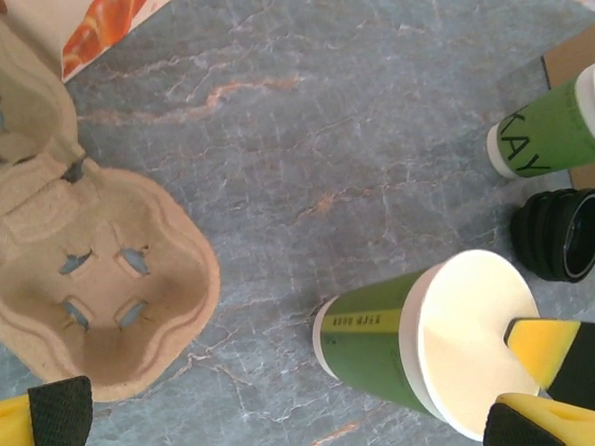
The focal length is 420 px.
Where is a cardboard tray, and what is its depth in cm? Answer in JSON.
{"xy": [100, 298], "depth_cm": 24.6}
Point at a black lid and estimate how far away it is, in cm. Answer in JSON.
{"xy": [560, 234], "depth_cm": 36.9}
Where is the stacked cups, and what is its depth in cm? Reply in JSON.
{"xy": [552, 128], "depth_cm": 36.4}
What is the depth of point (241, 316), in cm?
28.4
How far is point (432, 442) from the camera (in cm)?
33.7
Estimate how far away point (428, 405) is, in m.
0.183
